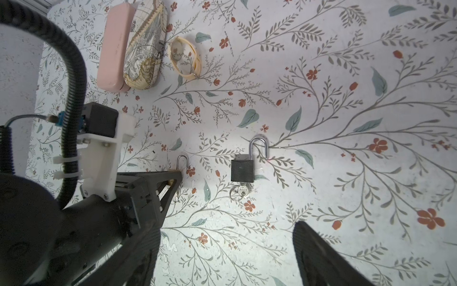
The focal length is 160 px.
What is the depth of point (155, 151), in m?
0.291
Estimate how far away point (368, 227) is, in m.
0.172
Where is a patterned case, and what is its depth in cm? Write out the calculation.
Location: (146, 49)
Opposite edges: (128, 41), (163, 46)
Size in the image = √((163 - 128)² + (46 - 41)²) = 35 px
True size ≈ 6.1 cm
Depth = focal length · true size / size in the image = 160 · 6.1 / 35 = 27.9 cm
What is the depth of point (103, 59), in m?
0.322
